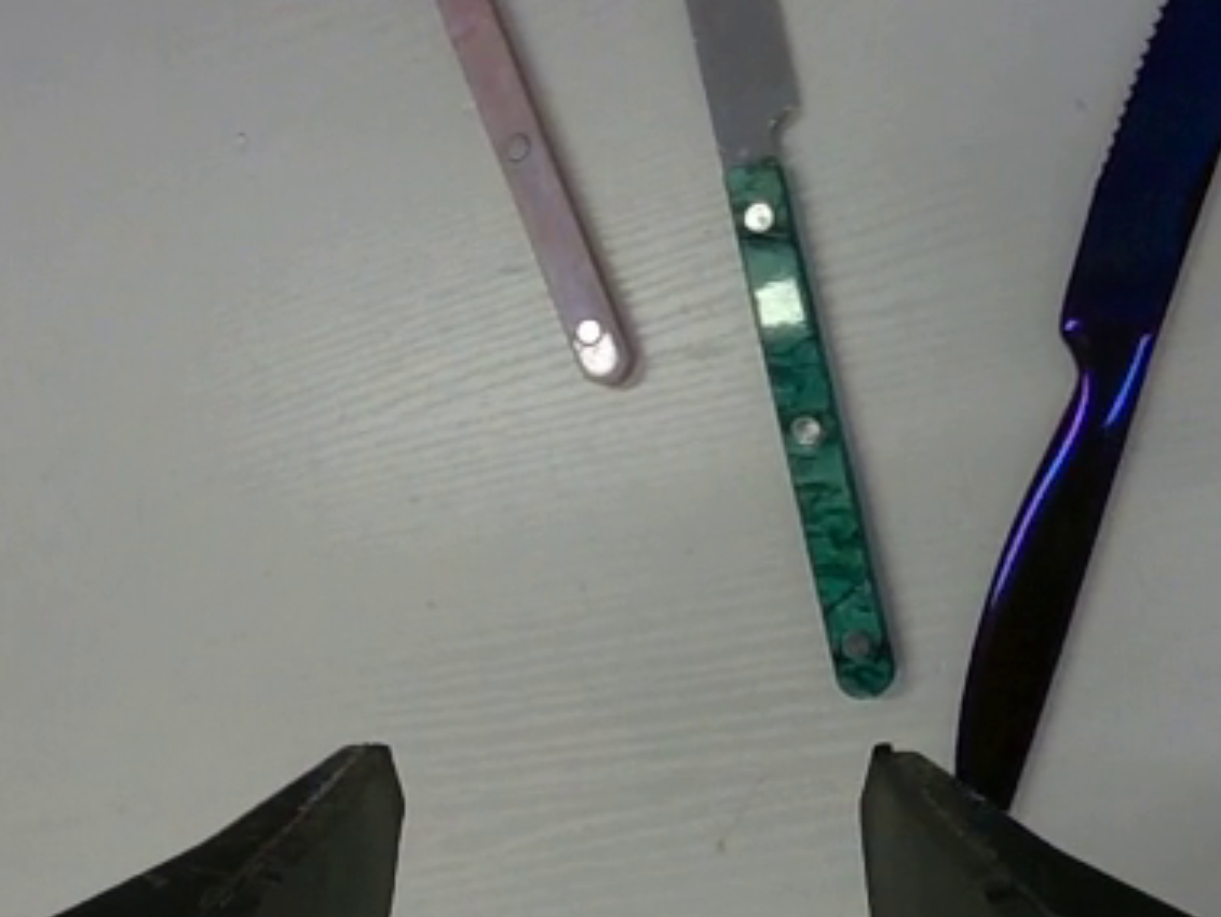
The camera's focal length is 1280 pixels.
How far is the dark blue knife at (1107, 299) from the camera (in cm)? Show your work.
Actual size ~ 1.9 cm
Opposite edges: (1066, 286), (1165, 317)
Size in pixels = sqrt((1165 - 1066)**2 + (317 - 286)**2) = 104 px
Distance = focal length * actual size / size in pixels = 1280 * 1.9 / 104 = 23.4 cm
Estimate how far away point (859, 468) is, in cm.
26.9
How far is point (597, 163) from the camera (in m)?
0.29
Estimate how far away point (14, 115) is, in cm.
34.9
